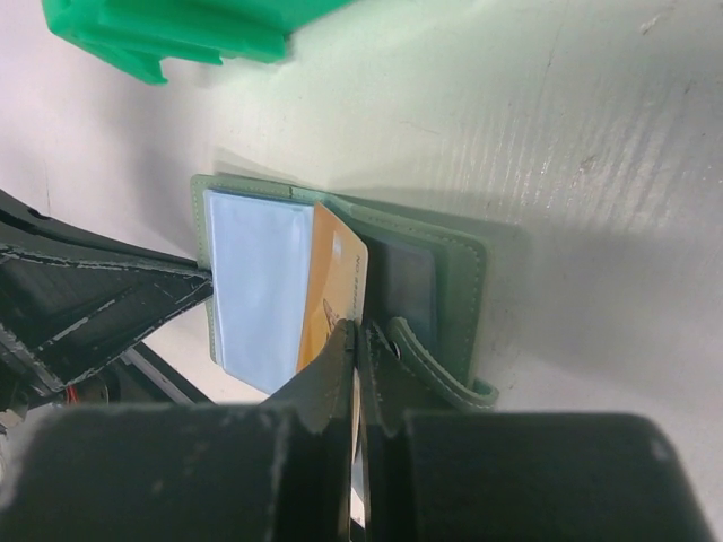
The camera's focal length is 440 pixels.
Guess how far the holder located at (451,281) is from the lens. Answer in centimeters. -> 15.4
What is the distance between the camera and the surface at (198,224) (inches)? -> 9.3
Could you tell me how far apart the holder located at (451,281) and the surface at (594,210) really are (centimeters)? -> 5.0
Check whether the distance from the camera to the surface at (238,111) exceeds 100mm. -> Yes.
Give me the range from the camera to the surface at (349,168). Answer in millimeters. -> 174
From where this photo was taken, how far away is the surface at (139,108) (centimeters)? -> 25.4
